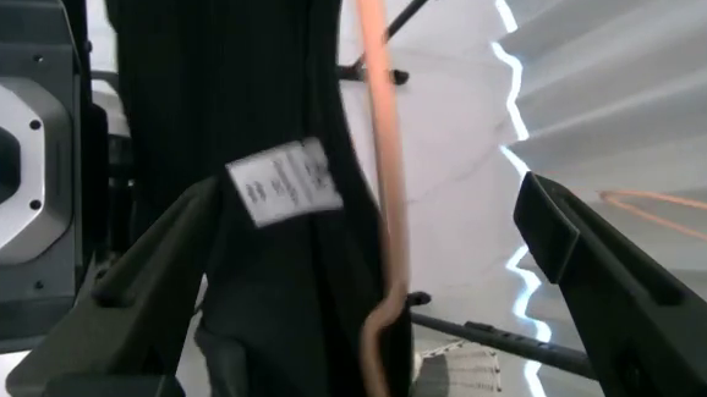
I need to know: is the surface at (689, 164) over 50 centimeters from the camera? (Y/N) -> Y
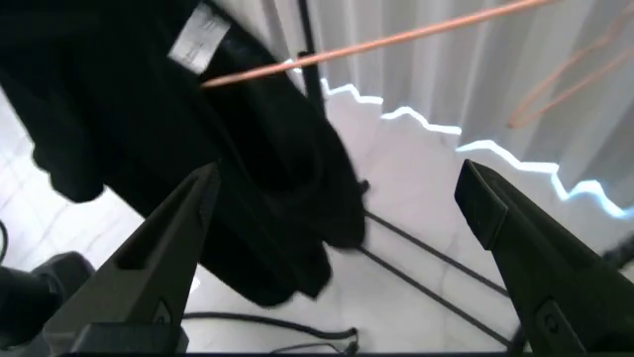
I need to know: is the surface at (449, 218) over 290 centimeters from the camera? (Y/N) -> N
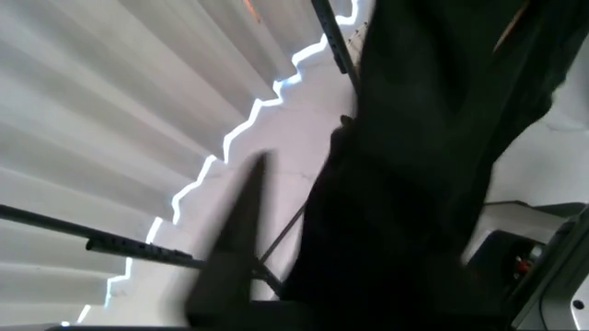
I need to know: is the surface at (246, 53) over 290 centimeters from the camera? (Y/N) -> N
